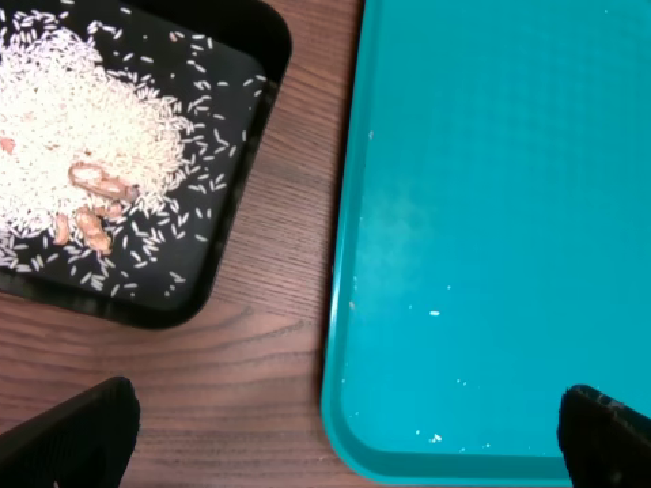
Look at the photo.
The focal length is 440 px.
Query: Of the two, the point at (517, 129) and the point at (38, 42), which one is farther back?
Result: the point at (517, 129)
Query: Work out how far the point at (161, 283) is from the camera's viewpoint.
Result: approx. 248 millimetres
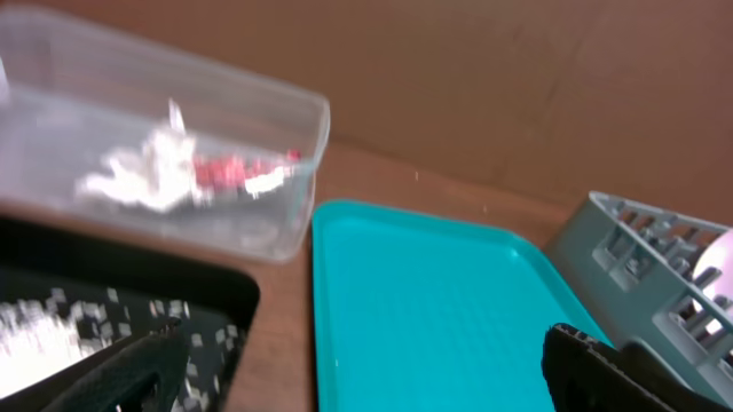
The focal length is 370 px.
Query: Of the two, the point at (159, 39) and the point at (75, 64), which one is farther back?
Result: the point at (159, 39)
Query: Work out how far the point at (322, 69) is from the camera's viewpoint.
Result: approx. 542 millimetres
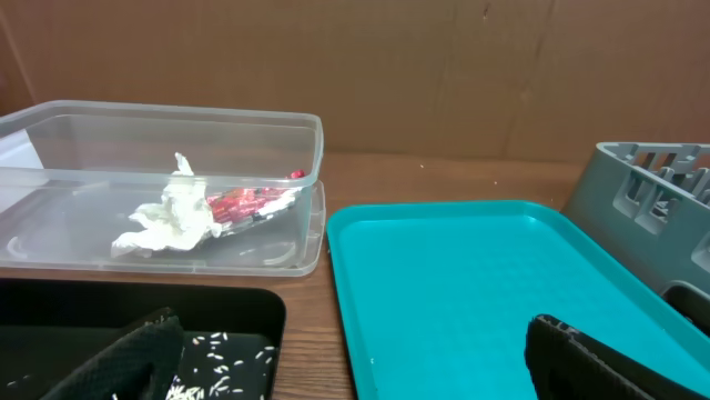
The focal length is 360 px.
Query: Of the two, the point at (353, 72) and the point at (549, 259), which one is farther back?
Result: the point at (353, 72)
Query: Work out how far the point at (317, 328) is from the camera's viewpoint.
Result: approx. 296 millimetres
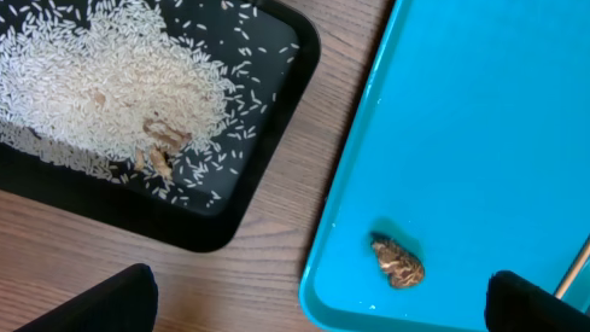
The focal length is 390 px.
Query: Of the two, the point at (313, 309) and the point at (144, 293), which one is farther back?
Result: the point at (313, 309)
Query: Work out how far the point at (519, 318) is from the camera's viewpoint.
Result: approx. 79 millimetres
